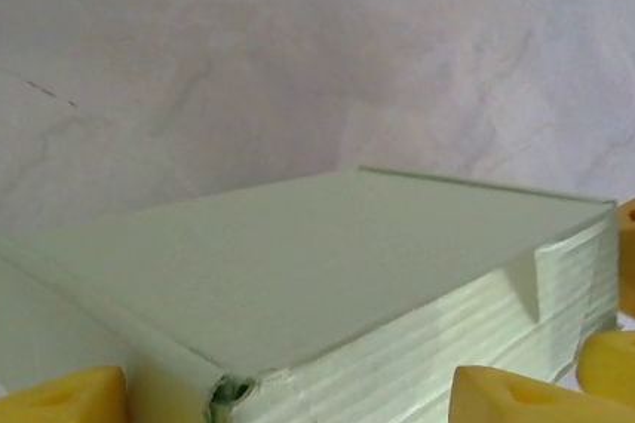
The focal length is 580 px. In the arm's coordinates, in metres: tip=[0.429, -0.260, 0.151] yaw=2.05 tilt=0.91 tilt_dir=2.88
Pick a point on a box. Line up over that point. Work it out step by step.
Box: pixel (309, 296)
Going straight down, the gripper lands at: (290, 399)
Gap right in the image ≈ 0.011 m
Gap up in the image ≈ 0.015 m
Image right, in the arm's axes = (cos(yaw), sin(yaw)) = (cos(2.05), sin(2.05)) = (-0.461, 0.887)
Image up, in the arm's axes = (-sin(yaw), cos(yaw)) = (-0.887, -0.461)
Move = gap right × image right + gap up × image up = 0.011 × (-0.461, 0.887) + 0.015 × (-0.887, -0.461) = (-0.018, 0.003) m
Target = tip + move = (0.429, -0.260) + (-0.018, 0.003) = (0.411, -0.257) m
Length of the move = √((-0.018)² + 0.003²) = 0.018 m
Already lined up (within 0.02 m)? 0.018 < 0.02, so yes
